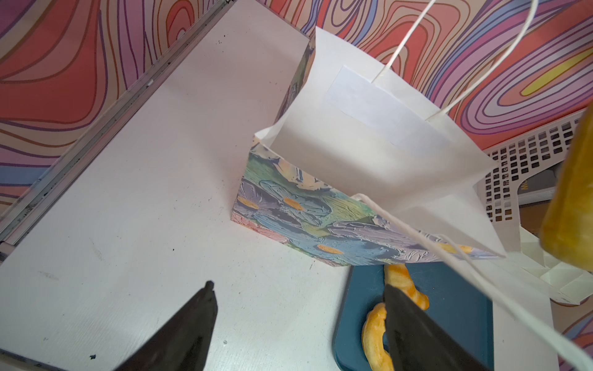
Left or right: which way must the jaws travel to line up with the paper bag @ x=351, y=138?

Relative to the end effector, the paper bag @ x=351, y=138 falls on the right.

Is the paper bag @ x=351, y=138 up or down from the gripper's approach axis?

In the end effector's frame, the vertical direction toward the paper bag @ x=351, y=138 is up.

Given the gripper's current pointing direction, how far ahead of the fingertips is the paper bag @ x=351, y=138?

Counting only the direction the gripper points, the paper bag @ x=351, y=138 is ahead of the jaw tips by 17.0 centimetres.

